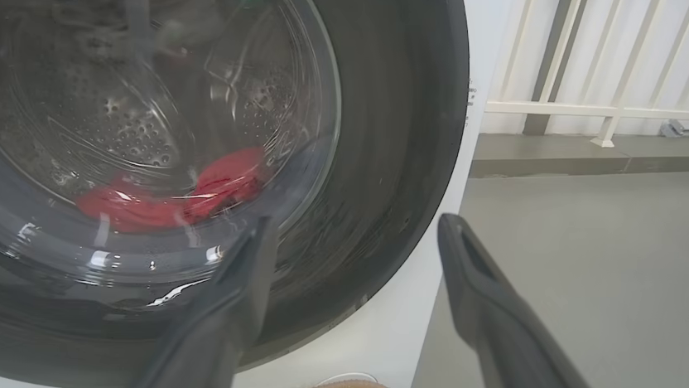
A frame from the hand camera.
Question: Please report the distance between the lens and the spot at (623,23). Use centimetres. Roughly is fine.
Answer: 140 centimetres

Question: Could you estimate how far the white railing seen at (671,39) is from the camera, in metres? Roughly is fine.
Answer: 1.47 metres

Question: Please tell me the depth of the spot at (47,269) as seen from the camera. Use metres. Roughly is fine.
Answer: 0.34 metres

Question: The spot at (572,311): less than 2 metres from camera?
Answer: Yep

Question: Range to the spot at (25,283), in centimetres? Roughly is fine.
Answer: 33 centimetres

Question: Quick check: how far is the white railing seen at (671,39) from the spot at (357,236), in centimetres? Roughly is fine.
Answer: 180 centimetres

